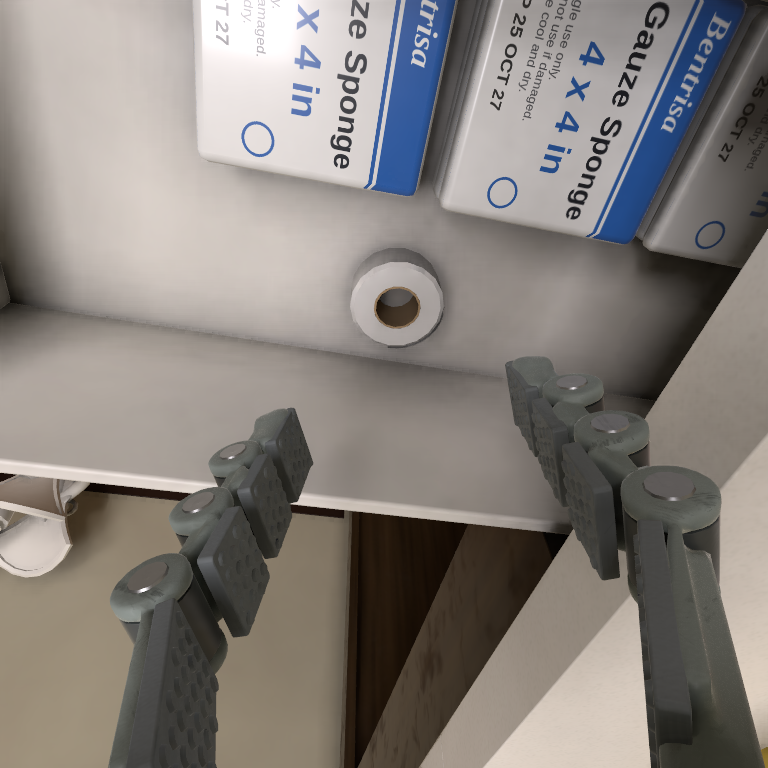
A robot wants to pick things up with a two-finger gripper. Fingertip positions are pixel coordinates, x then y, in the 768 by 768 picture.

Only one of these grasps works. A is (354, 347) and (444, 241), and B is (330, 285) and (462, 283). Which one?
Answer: B

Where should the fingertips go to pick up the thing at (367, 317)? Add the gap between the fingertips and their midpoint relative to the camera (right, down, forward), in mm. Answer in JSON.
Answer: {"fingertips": [[323, 289], [466, 305]], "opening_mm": 85, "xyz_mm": [7, -50, 287]}

